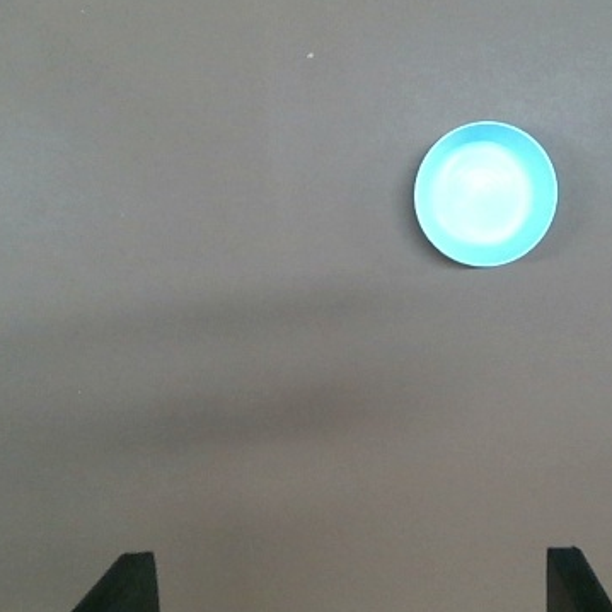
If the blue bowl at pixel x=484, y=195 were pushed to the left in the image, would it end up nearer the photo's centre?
yes
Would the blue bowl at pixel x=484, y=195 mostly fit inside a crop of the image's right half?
yes
